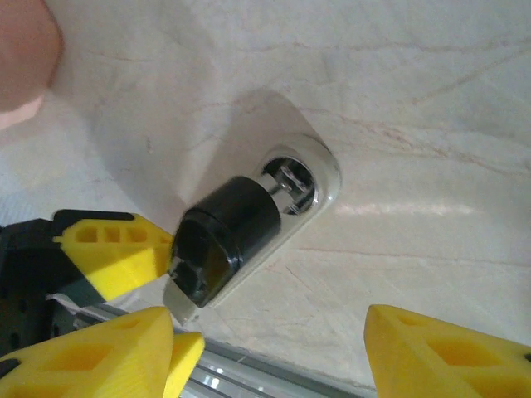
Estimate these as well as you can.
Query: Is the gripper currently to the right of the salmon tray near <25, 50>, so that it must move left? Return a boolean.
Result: true
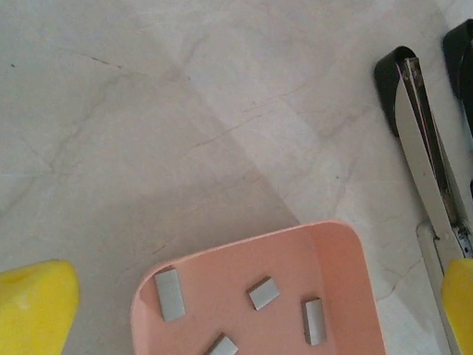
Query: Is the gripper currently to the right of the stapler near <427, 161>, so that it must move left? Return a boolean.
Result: false
